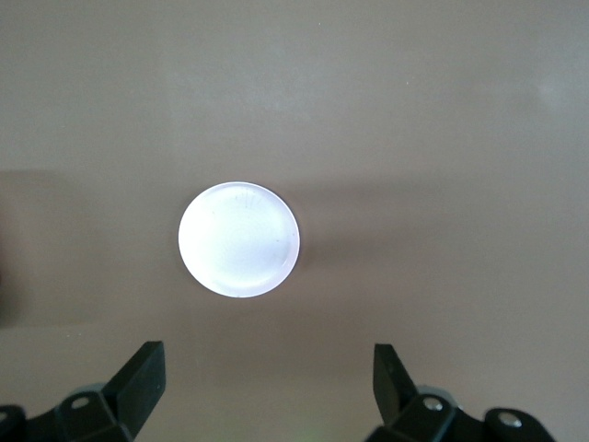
> I need the width of the white plate. Measure in meters. Digits only.
0.186
